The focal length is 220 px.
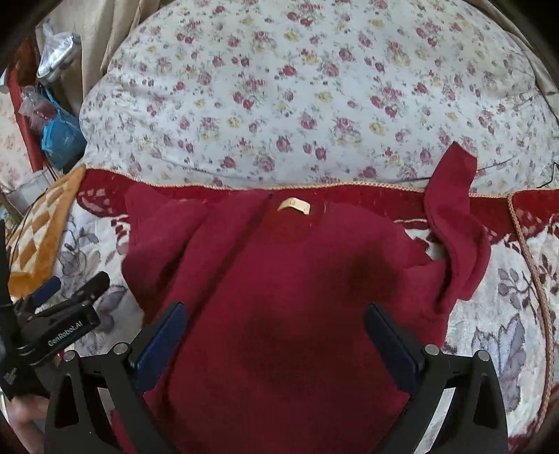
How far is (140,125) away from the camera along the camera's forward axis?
39.7 cm

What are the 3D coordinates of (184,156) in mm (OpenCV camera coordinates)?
(-192, -177, 398)

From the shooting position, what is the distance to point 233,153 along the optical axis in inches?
14.83

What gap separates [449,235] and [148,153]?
0.595 metres

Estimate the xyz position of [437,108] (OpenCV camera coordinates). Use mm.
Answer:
(304, -249, 257)

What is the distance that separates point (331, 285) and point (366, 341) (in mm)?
69

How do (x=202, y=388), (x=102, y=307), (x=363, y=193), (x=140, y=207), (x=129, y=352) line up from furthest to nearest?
1. (x=140, y=207)
2. (x=363, y=193)
3. (x=102, y=307)
4. (x=202, y=388)
5. (x=129, y=352)

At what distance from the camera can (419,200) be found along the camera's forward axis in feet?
1.016

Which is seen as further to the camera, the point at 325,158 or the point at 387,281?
the point at 325,158

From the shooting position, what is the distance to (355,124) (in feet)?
1.009

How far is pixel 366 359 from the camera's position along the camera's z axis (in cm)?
13.8

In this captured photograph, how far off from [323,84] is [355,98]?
61 mm

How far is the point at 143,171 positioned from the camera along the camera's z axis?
439 mm

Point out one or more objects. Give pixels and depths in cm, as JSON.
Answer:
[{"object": "large flowered pillow", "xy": [297, 87], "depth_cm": 30.7}]

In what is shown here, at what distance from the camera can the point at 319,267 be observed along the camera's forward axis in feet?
0.733

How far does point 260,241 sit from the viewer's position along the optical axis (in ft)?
0.873

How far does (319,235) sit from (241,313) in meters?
0.132

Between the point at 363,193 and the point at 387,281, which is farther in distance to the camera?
the point at 363,193
